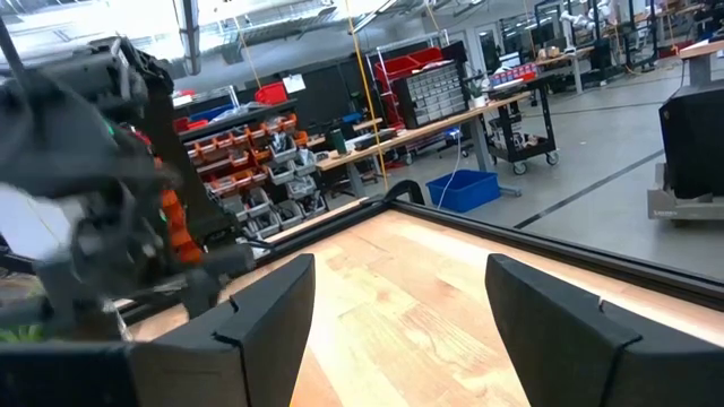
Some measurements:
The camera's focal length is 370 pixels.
The span of the basket at (473, 190) from edge to edge is 53 cm.
